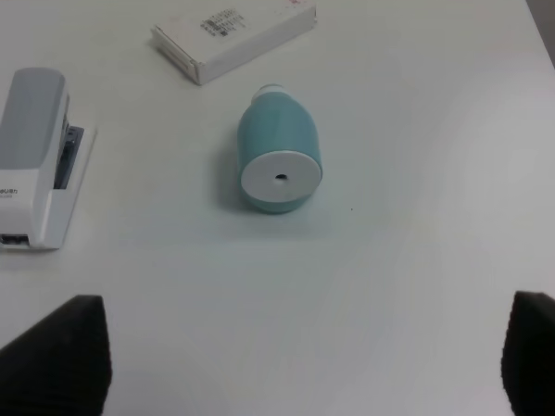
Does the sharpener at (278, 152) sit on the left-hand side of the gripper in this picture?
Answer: Yes.
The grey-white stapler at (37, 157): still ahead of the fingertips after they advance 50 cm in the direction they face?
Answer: No.
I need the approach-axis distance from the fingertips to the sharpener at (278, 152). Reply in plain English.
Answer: Roughly 26.7 cm.
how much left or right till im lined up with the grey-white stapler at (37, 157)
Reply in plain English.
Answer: 18.1 cm to the left.
